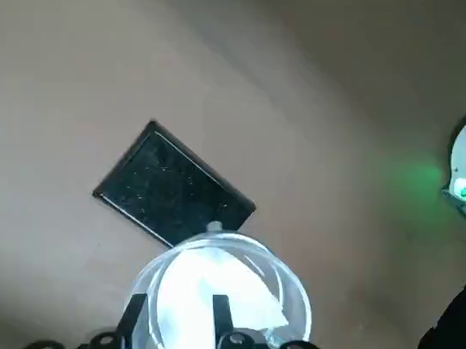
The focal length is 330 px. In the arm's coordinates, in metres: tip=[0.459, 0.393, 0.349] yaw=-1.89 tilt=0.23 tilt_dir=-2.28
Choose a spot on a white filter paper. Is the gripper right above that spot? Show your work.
White filter paper: pixel (200, 296)
Going straight down, the gripper lands at: (176, 289)
Error right in the image: about 0.012 m
Error up in the image: about -0.004 m
Image right, in the arm's axes = (cos(yaw), sin(yaw)) = (cos(-1.89), sin(-1.89)) = (-0.314, -0.949)
Image up, in the arm's axes = (-sin(yaw), cos(yaw)) = (0.949, -0.314)
Move = error right * image right + error up * image up = 0.012 * (-0.314, -0.949) + (-0.004) * (0.949, -0.314) = (-0.008, -0.010) m
Goal = tip + move = (0.459, 0.393) + (-0.008, -0.010) = (0.451, 0.383) m
Distance to move = sqrt((-0.008)^2 + (-0.010)^2) = 0.013 m
Lined up (within 0.02 m)? 0.013 < 0.02, so yes
